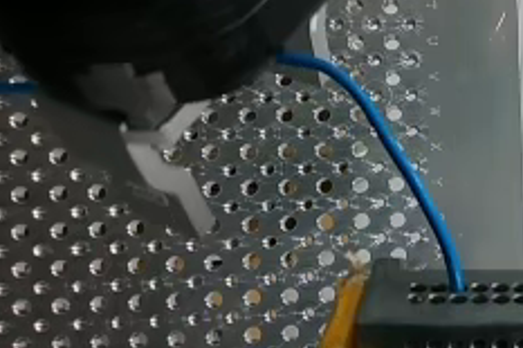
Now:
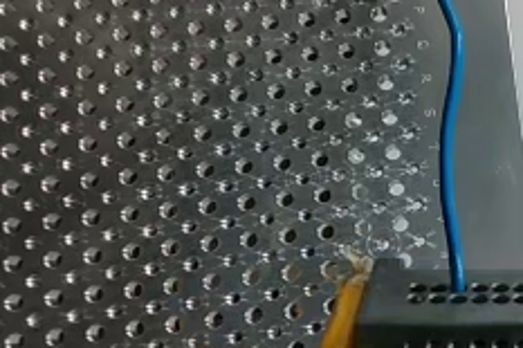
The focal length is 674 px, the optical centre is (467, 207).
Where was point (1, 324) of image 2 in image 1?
[6, 139]
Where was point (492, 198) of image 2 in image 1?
[483, 61]
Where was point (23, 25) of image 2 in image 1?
out of view
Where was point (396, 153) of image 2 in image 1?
[393, 9]
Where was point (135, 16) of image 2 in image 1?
out of view
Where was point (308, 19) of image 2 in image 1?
out of view
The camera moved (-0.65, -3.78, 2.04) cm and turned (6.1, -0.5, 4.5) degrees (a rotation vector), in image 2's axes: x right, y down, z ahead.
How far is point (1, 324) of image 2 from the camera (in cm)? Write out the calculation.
In image 1: (6, 139)
Lens distortion: small
Without the rotation = (6, 139) rotated by (-6.1, 0.5, -4.5) degrees = (15, 247)
Shift in y = 247 − 324 = -77 px
Pixels from centre = 247 − 207 = 40 px
Depth = (focal length × move down − pixels from centre × move ahead) / shift = (674 × (-3.78) − 40 × 2.04) / (-77) = (-2547.72 − 81.6) / (-77) = -2629.32 / (-77) = 34.1 cm
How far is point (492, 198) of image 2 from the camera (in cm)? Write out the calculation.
In image 1: (483, 61)
Lens distortion: small
Without the rotation = (483, 61) rotated by (-6.1, 0.5, -4.5) degrees = (480, 134)
Shift in y = 134 − 198 = -64 px
Pixels from centre = 134 − 207 = -73 px
Depth = (focal length × move down − pixels from centre × move ahead) / shift = (674 × (-3.78) − (-73) × 2.04) / (-64) = (-2547.72 − (-148.92)) / (-64) = -2398.8 / (-64) = 37.5 cm
